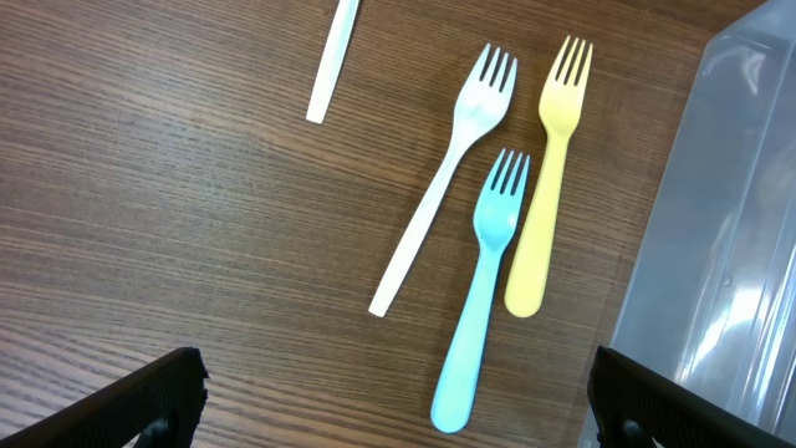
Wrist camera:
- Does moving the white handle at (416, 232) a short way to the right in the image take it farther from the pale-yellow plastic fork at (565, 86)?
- no
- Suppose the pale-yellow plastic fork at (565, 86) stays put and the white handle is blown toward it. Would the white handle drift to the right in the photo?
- yes
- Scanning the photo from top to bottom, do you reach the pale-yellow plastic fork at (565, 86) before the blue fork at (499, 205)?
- yes
